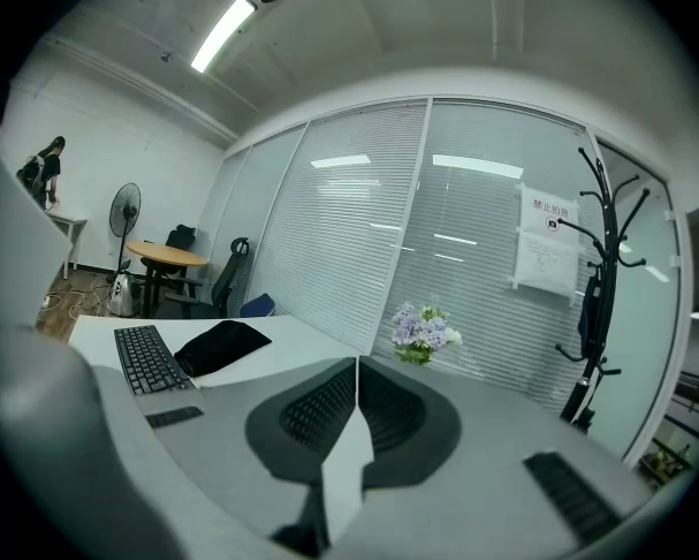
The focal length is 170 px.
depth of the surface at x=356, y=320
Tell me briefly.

Maybe 849 millimetres.

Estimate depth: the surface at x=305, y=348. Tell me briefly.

Looks like 694 millimetres.

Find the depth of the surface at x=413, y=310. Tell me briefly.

I'd estimate 476 millimetres.

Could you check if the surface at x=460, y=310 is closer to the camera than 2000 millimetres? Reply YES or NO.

YES

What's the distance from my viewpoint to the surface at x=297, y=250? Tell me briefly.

Its depth is about 1074 millimetres.

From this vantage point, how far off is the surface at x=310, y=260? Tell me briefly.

1018 millimetres from the camera.

